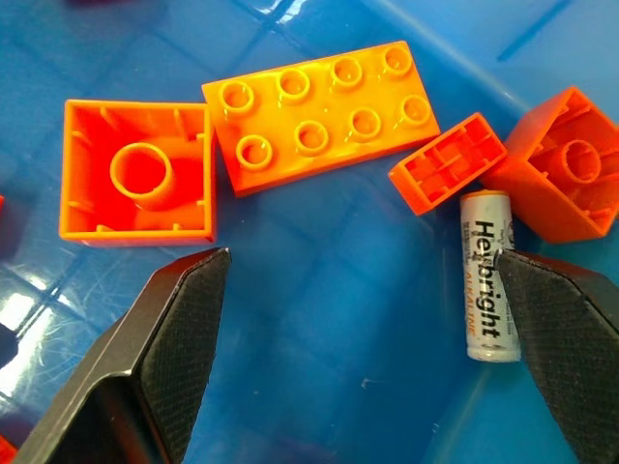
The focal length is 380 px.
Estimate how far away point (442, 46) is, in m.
0.133
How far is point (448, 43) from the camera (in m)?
0.133
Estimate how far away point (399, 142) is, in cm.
11.8
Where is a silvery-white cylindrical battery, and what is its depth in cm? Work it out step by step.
Location: (485, 275)
Endpoints: (483, 190), (494, 361)
Apparent size = sqrt((494 - 483)^2 + (361 - 190)^2) = 171 px
Real size ≈ 4.9 cm
Depth = focal length * real size / apparent size = 380 * 4.9 / 171 = 10.9 cm
